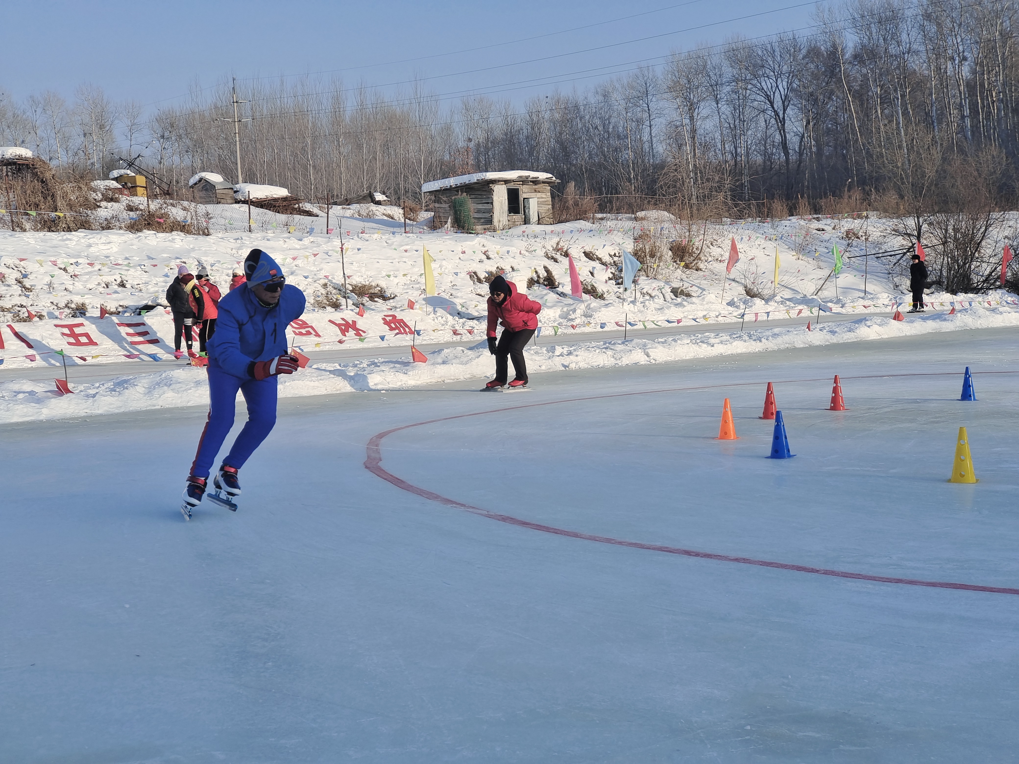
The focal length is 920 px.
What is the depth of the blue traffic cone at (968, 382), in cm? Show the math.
Endpoints: (968, 367), (968, 401)
True size ≈ 35.6 cm
Size in the image = 401 - 367 = 34 px
Distance = focal length * true size / size in the image = 920 * 35.6 / 34 = 963.3 cm
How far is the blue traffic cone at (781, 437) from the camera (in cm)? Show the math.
Endpoints: (778, 409), (769, 458)
True size ≈ 37.1 cm
Size in the image = sqrt((778 - 769)^2 + (458 - 409)^2) = 50 px
Distance = focal length * true size / size in the image = 920 * 37.1 / 50 = 682.6 cm
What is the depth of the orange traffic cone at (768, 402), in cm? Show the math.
Endpoints: (770, 381), (762, 419)
True size ≈ 37.1 cm
Size in the image = sqrt((770 - 762)^2 + (419 - 381)^2) = 39 px
Distance = focal length * true size / size in the image = 920 * 37.1 / 39 = 875.2 cm
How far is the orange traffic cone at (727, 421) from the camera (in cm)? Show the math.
Endpoints: (727, 398), (720, 439)
True size ≈ 35.7 cm
Size in the image = sqrt((727 - 720)^2 + (439 - 398)^2) = 42 px
Distance = focal length * true size / size in the image = 920 * 35.7 / 42 = 782.0 cm
